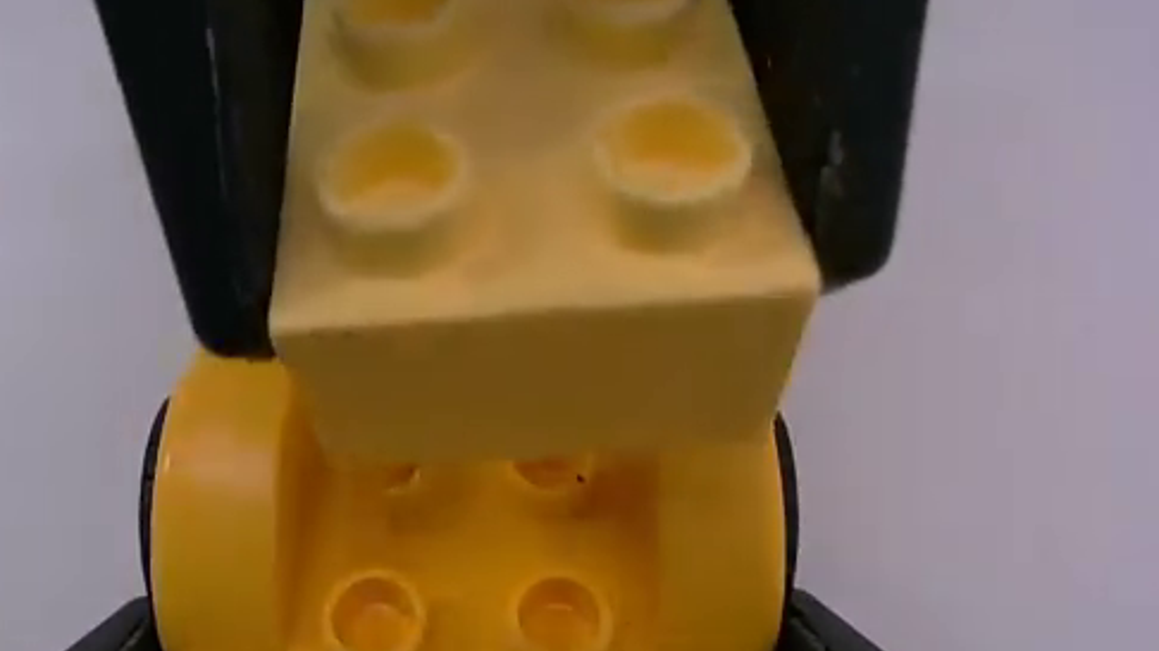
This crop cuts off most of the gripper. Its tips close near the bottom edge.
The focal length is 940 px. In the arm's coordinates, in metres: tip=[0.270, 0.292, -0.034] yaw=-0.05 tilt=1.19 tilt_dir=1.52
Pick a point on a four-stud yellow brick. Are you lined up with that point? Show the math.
Four-stud yellow brick: pixel (525, 261)
Where the gripper would land if lowered straight down: (472, 649)
Offset right in the picture ≈ 0.004 m
Offset up in the picture ≈ 0.002 m
Picture right, in the arm's axes = (cos(yaw), sin(yaw)) = (cos(-0.05), sin(-0.05)) = (0.999, -0.050)
Picture up, in the arm's axes = (-sin(yaw), cos(yaw)) = (0.050, 0.999)
Move = offset right * picture right + offset up * picture up = 0.004 * (0.999, -0.050) + 0.002 * (0.050, 0.999) = (0.004, 0.002) m
Goal = tip + move = (0.270, 0.292) + (0.004, 0.002) = (0.274, 0.294) m
Length of the move = sqrt(0.004^2 + 0.002^2) = 0.004 m
Lined up (within 0.02 m)? 0.004 < 0.02, so yes
